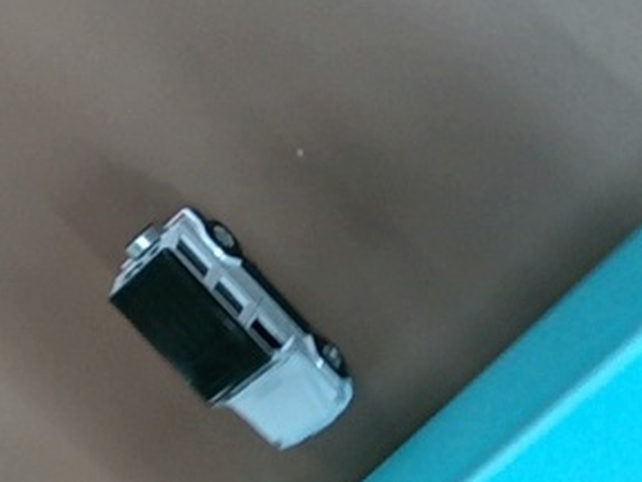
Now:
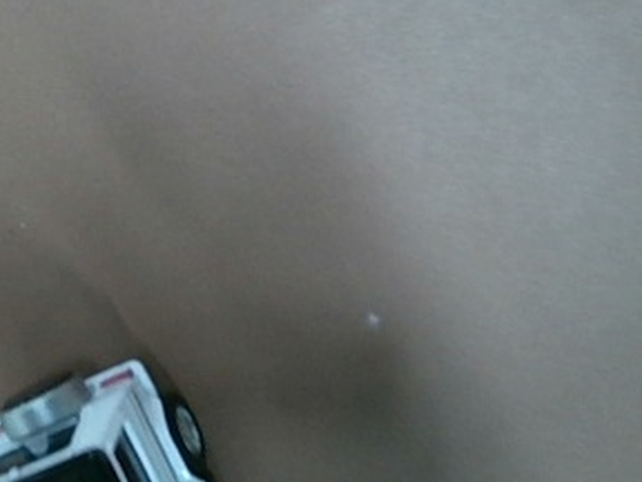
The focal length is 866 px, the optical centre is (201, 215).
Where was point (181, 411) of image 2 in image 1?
[218, 228]
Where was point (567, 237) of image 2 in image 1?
[381, 80]
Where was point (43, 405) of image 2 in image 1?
[142, 239]
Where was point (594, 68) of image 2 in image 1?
out of view
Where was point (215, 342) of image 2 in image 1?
[225, 189]
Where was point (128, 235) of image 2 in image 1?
[164, 147]
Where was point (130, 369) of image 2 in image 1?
[183, 213]
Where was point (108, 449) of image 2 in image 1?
[172, 247]
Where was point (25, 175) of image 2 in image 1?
[105, 132]
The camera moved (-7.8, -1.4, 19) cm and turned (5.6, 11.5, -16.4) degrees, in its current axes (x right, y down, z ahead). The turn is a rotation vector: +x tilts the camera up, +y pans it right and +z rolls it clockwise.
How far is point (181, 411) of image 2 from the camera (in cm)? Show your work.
Match in image 1: (218, 228)
Lens distortion: small
With the camera's turn undone = (218, 228) rotated by (-5.6, -11.5, 16.4) degrees = (27, 292)
Disparity in x = 27 - 181 = -154 px
Pixels from centre = 27 - 201 = -174 px
Depth = (focal length × move right - pixels from centre × move ahead) / disparity = (866 × (-7.8) - (-174) × 19) / (-154) = (-6754.8 - (-3306)) / (-154) = -3448.8 / (-154) = 22.4 cm
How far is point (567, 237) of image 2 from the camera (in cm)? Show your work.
Match in image 1: (381, 80)
Lens distortion: small
With the camera's turn undone = (381, 80) rotated by (-5.6, -11.5, 16.4) degrees = (224, 197)
Disparity in x = 224 - 567 = -343 px
Pixels from centre = 224 - 201 = 23 px
Depth = (focal length × move right - pixels from centre × move ahead) / disparity = (866 × (-7.8) - 23 × 19) / (-343) = (-6754.8 - 437) / (-343) = -7191.8 / (-343) = 21.0 cm
